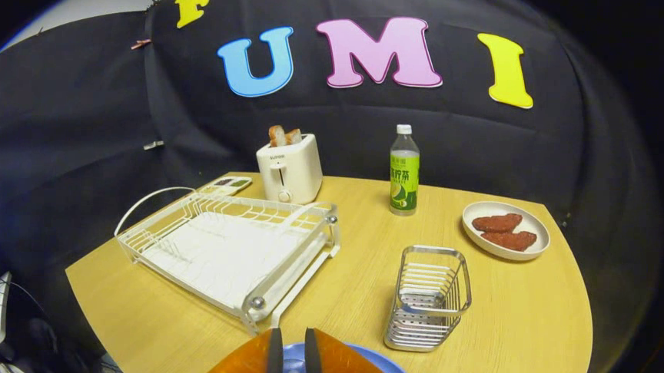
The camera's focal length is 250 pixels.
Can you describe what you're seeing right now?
I see a light wood table with a white dish rack, a toaster holding bread, a green-labelled bottle, a metal wire basket and a bowl of reddish-brown food, in front of a black backdrop with colourful letters.
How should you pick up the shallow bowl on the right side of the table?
Grip it gently by the rim and keep it level so the reddish-brown pieces in it don't slide out.
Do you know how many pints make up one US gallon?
Eight pints
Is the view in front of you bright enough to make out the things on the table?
Yes, the table is brightly lit and the things on it are easy to make out.
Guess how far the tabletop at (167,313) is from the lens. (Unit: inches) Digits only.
11.0
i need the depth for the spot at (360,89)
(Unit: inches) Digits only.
27.9
